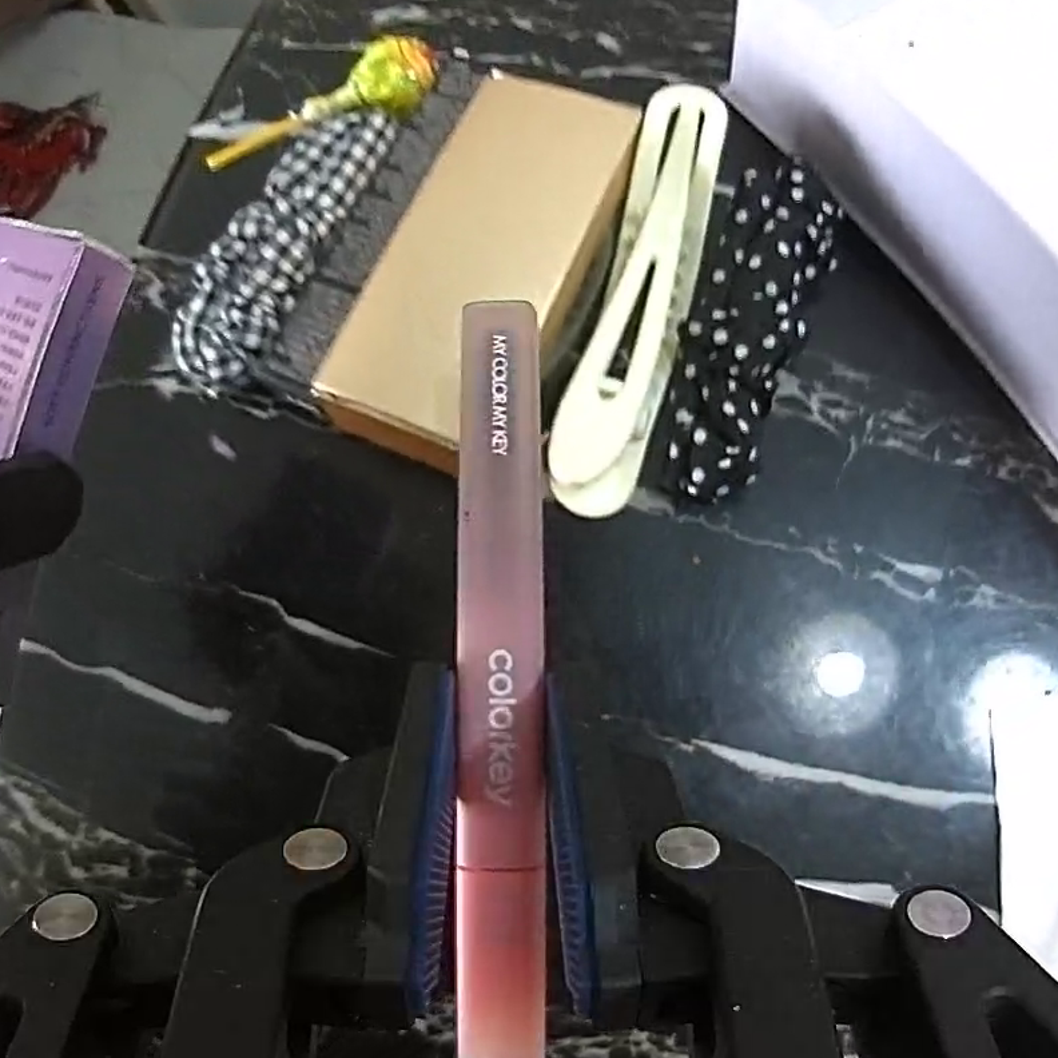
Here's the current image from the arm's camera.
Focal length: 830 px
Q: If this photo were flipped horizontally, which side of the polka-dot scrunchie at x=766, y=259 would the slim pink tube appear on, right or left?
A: right
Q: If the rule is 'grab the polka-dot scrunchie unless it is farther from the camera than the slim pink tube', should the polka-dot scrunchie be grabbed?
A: no
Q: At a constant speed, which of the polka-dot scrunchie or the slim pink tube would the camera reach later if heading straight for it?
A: the polka-dot scrunchie
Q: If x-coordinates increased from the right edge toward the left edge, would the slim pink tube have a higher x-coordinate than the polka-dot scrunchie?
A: yes
